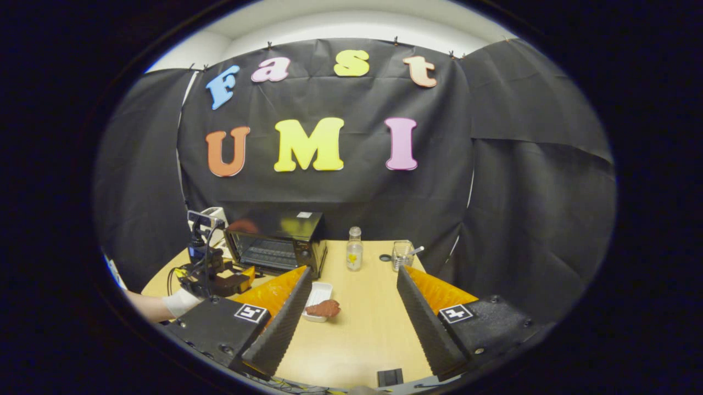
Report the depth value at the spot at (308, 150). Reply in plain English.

Roughly 815 millimetres.

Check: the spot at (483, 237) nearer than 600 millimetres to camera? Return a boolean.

False

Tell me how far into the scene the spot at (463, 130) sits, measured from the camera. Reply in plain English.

It's about 776 millimetres away.

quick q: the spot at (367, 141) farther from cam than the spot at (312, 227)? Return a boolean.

True

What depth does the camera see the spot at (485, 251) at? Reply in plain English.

That's 713 millimetres.

